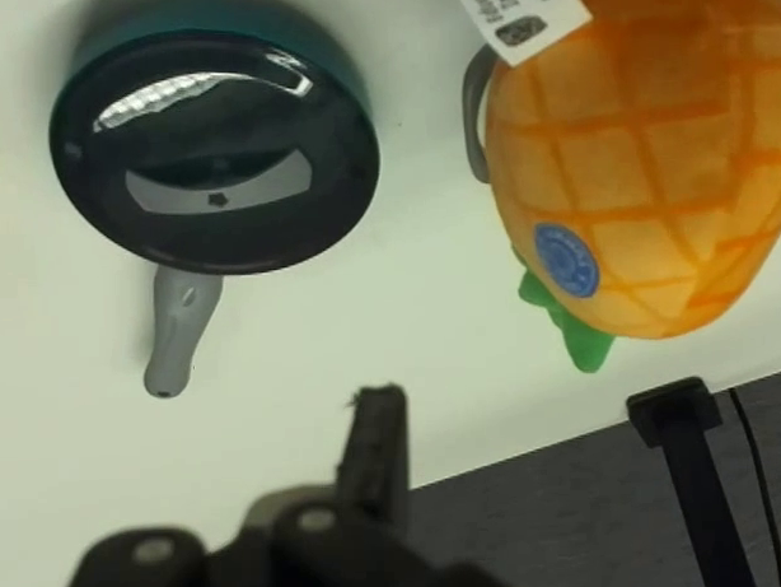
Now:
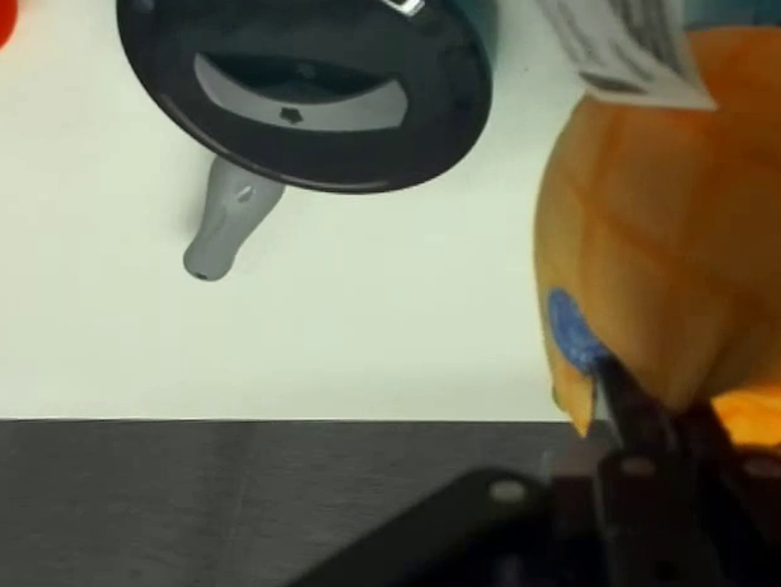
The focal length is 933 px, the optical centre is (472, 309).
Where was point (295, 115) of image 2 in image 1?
[221, 198]
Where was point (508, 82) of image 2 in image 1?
[388, 137]
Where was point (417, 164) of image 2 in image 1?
[333, 225]
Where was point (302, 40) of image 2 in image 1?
[213, 136]
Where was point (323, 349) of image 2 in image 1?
[288, 442]
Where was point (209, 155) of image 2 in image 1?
[151, 270]
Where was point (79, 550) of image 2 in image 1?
out of view
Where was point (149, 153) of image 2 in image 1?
[94, 289]
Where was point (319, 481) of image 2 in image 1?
out of view
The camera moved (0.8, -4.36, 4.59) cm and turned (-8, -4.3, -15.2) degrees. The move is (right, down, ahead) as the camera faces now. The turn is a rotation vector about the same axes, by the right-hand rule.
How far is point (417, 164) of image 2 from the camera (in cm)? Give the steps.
Same point in image 1: (333, 225)
Lens distortion: small
Corrected for the turn = (333, 225) rotated by (8, 4.3, 15.2) degrees = (445, 69)
Disparity in y = 69 − 164 = -95 px
Pixels from centre = 69 − 309 = -240 px
Depth = (focal length × move down − pixels from centre × move ahead) ÷ disparity = (933 × (-4.36) − (-240) × 4.59) ÷ (-95) = (-4067.88 − (-1101.6)) ÷ (-95) = -2966.28 ÷ (-95) = 31.2 cm
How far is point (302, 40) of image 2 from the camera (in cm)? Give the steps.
Same point in image 1: (213, 136)
Lens distortion: small
Corrected for the turn = (213, 136) rotated by (8, 4.3, 15.2) degrees = (350, -53)
Disparity in y = -53 − 40 = -93 px
Pixels from centre = -53 − 309 = -362 px
Depth = (focal length × move down − pixels from centre × move ahead) ÷ disparity = (933 × (-4.36) − (-362) × 4.59) ÷ (-93) = (-4067.88 − (-1661.58)) ÷ (-93) = -2406.3 ÷ (-93) = 25.9 cm
